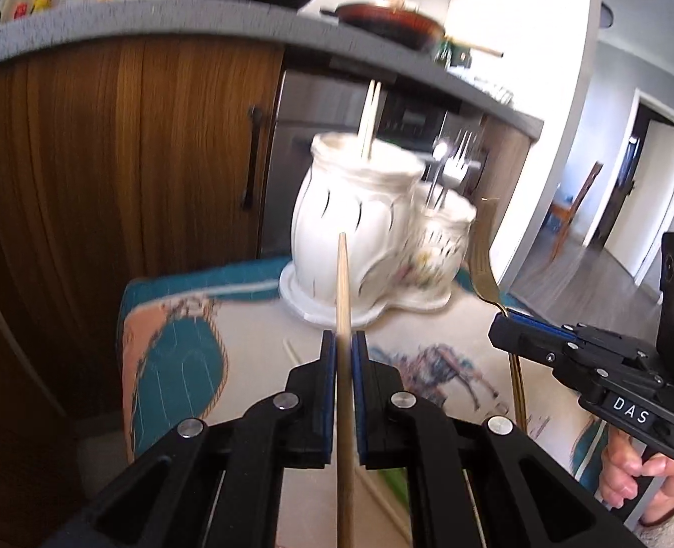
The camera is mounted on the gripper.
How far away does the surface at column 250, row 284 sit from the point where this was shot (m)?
0.291 meters.
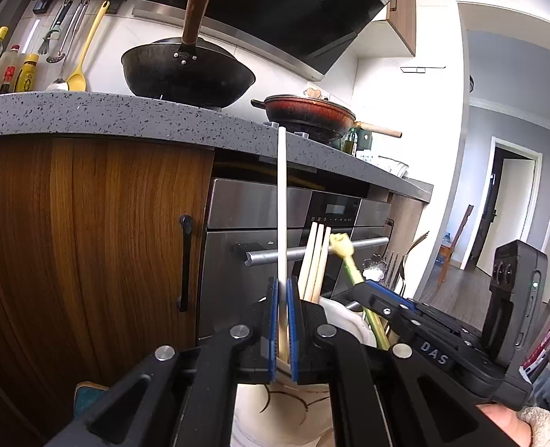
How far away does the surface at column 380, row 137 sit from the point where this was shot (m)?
1.130 meters.
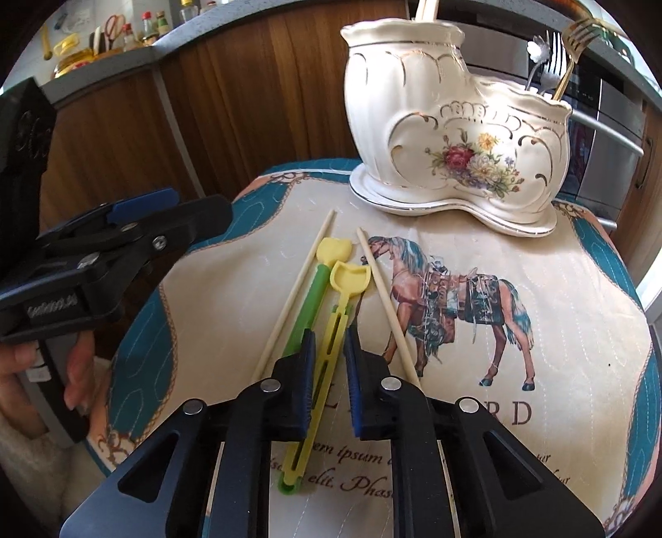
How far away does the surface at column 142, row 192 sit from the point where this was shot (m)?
0.364 meters.
